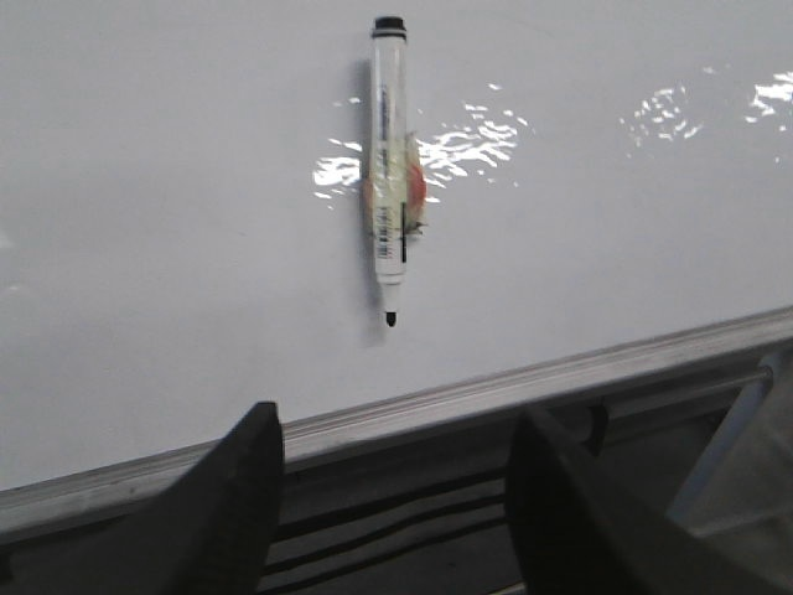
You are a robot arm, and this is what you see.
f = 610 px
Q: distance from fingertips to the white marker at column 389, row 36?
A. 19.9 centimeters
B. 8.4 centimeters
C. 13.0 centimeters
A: A.
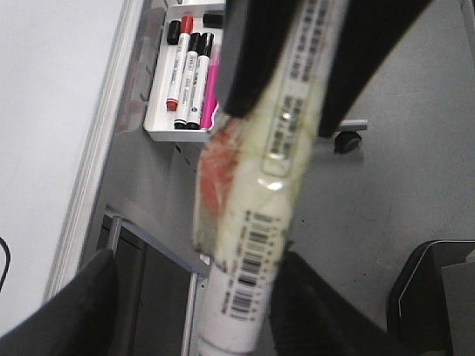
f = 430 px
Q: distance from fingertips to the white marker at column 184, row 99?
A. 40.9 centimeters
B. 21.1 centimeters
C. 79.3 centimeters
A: A.
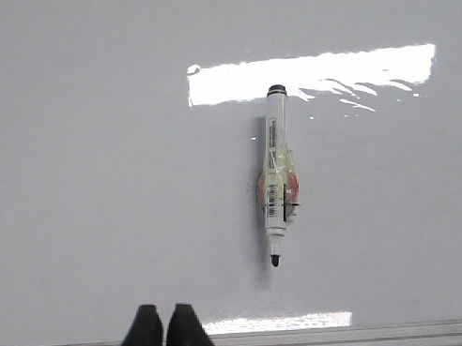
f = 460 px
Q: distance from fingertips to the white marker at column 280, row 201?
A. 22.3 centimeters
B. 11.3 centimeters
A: A.
